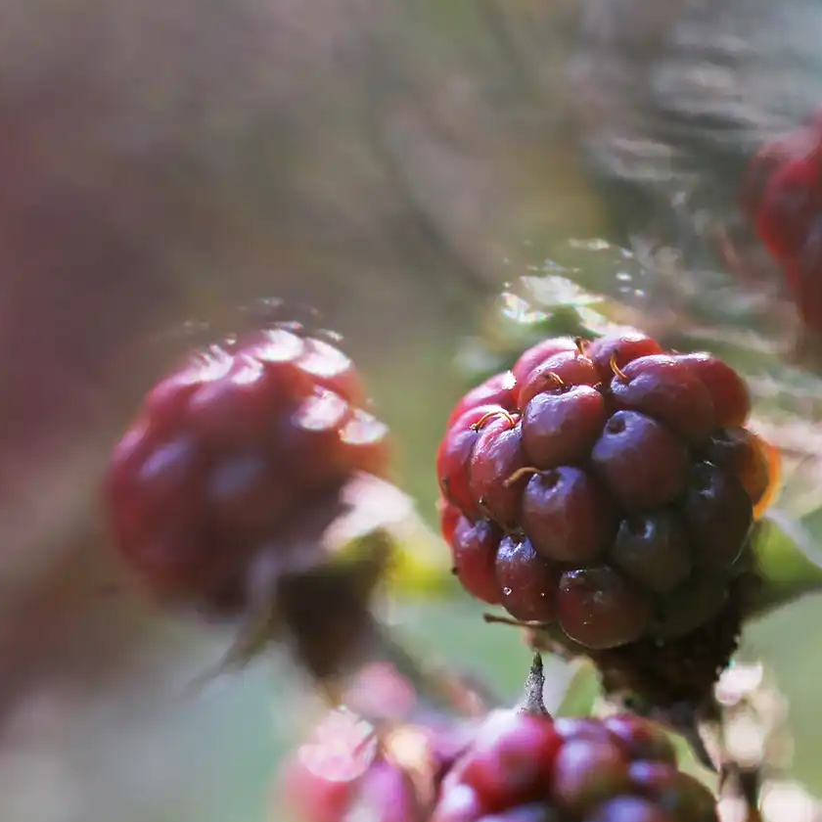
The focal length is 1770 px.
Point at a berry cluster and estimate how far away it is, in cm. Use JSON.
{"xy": [606, 491], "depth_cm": 7.7}
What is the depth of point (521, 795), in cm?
7.7
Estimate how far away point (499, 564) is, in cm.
8.0
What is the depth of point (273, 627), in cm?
10.4
